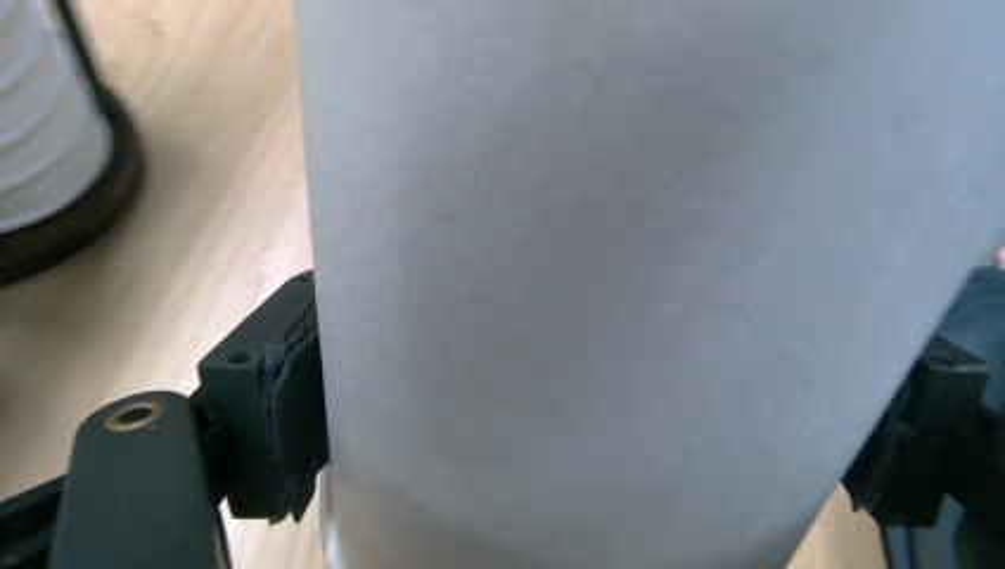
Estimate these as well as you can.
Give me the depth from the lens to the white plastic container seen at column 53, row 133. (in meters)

0.161 m

